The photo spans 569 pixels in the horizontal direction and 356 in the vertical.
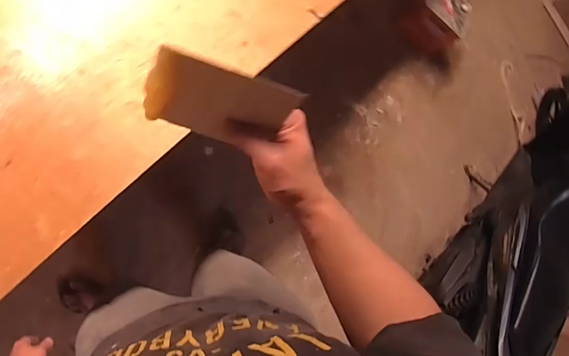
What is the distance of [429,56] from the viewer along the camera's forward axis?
1.827 meters

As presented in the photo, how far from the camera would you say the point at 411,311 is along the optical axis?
417 millimetres

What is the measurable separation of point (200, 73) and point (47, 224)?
0.415 meters

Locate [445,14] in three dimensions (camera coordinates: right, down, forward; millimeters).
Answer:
(730, -670, 1628)

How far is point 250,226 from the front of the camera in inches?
56.88

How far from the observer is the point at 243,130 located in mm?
417

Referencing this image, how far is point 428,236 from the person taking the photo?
1.820 m

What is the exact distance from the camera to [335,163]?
5.803 ft

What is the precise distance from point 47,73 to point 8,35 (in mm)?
109

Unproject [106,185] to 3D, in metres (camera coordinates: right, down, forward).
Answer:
(-0.278, 0.013, 0.620)

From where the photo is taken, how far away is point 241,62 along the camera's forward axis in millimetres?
709

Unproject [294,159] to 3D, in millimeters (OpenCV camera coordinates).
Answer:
(9, -18, 402)

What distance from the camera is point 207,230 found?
4.611ft

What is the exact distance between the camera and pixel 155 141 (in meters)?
0.654
